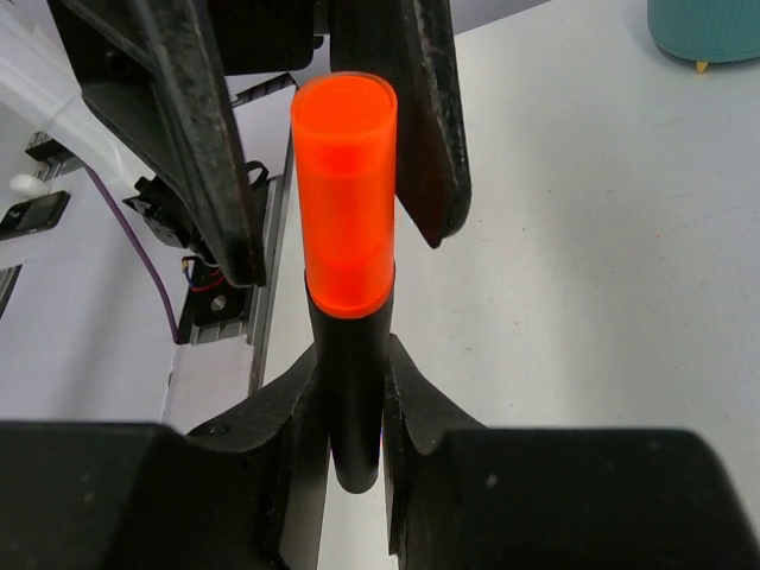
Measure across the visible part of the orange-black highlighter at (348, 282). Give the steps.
Real size ≈ 1.6 cm
Edges: (306, 282), (393, 282)
Apparent size = 393 - 306 = 87 px
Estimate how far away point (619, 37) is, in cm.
50.2
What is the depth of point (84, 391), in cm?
55.3
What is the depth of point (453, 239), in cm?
45.4
